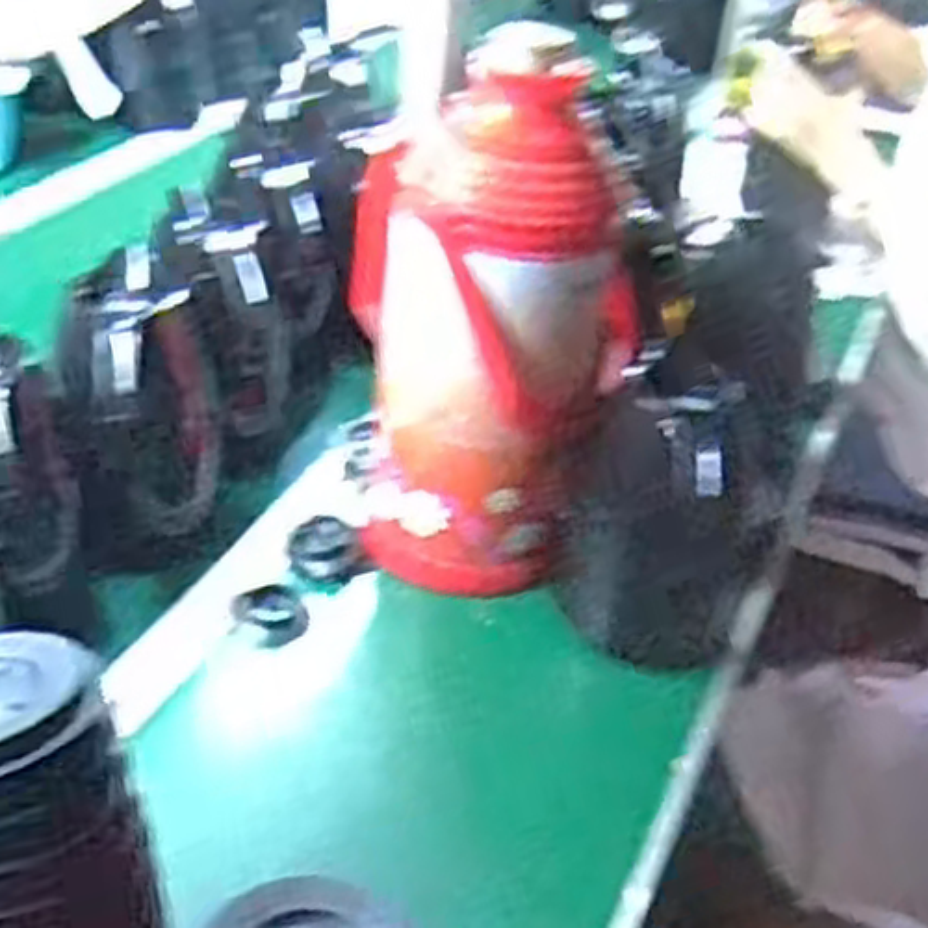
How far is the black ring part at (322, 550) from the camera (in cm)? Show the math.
Edge pixels: (285, 552), (364, 552)
True size: about 5.8 cm
Apparent size = 364 - 285 = 79 px
Focal length: about 1360 px
Distance from the camera = focal length * true size / apparent size = 1360 * 5.8 / 79 = 99.8 cm
